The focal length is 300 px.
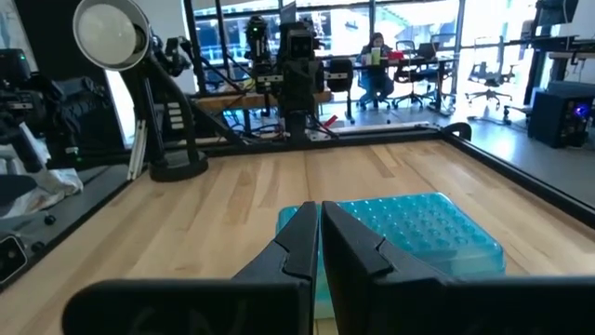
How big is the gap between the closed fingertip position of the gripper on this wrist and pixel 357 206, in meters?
0.247

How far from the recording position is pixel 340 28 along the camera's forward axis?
385.4cm

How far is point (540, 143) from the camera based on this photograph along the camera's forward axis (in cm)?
288.2

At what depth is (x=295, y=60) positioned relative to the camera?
1.863 ft

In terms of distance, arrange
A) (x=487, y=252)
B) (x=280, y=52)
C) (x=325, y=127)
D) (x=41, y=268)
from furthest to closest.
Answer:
(x=325, y=127) → (x=280, y=52) → (x=41, y=268) → (x=487, y=252)

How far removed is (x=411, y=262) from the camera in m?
0.063

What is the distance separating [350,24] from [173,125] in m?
3.728

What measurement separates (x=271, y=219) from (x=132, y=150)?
415 millimetres

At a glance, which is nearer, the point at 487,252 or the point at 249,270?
the point at 249,270

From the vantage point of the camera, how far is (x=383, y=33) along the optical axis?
383.7 cm

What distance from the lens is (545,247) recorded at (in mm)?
352

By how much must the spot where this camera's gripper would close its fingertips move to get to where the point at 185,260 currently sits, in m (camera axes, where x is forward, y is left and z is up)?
(0.271, 0.151, -0.097)

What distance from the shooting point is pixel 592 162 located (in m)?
2.458

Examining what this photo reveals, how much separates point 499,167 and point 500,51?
13.167 ft

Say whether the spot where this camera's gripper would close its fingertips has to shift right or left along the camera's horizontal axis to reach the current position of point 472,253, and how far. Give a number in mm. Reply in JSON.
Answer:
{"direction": "right", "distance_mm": 150}

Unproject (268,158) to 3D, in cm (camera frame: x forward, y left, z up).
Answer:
(70.6, 6.6, 2.2)

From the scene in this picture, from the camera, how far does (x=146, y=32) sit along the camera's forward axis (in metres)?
0.533

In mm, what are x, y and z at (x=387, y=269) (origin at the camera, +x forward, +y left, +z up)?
(61, -18, -20)

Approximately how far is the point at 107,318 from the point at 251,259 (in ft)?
1.156

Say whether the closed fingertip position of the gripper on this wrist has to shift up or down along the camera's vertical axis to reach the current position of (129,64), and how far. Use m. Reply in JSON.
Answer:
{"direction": "up", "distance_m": 0.204}

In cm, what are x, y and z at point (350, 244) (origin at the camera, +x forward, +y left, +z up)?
(7.2, -1.3, -1.8)

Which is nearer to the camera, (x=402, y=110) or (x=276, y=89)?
(x=276, y=89)

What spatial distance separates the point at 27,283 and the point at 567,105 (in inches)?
142.75

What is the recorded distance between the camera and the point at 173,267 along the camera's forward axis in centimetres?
36.8

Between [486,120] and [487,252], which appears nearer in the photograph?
[487,252]

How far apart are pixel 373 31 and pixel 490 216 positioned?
380.5cm

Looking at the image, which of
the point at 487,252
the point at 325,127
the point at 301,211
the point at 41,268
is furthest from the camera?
the point at 325,127
